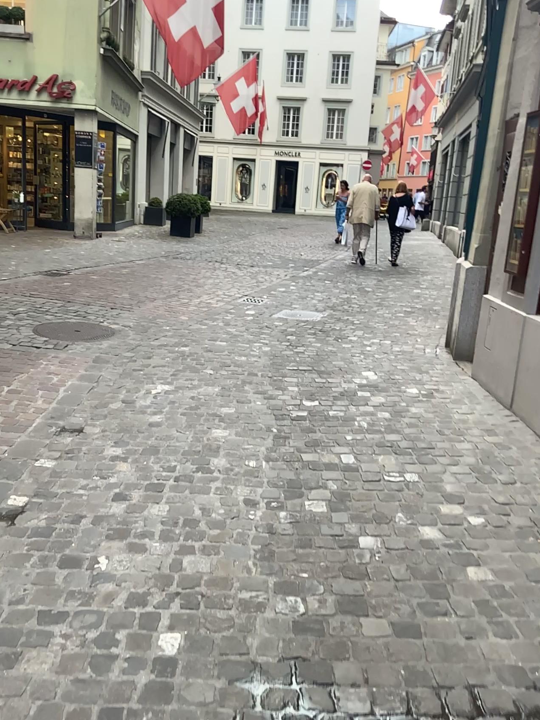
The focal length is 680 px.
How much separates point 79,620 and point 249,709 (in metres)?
0.65

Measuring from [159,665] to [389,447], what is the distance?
2.04 m

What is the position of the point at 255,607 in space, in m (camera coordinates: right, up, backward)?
(-0.05, -0.83, -2.30)

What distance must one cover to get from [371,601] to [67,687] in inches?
40.4

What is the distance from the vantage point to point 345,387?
4796 mm

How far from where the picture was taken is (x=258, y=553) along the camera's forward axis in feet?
8.66

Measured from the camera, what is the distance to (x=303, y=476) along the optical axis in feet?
10.9

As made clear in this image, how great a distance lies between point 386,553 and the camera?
2.67m

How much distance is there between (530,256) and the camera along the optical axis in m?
4.28

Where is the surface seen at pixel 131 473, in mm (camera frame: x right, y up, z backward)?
(-670, -547, -3288)

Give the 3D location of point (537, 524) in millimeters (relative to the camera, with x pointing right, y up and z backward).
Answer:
(1146, -706, -2949)

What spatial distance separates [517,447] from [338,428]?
100 centimetres

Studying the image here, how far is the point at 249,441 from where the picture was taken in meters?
3.75

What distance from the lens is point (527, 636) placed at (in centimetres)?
222

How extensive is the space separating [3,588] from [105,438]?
142 cm

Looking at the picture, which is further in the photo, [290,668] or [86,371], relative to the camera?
[86,371]

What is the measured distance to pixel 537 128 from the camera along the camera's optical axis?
167 inches

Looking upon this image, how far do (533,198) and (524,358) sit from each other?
101cm

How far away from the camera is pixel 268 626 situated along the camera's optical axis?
2.21m

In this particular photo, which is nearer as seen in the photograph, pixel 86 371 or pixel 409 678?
pixel 409 678
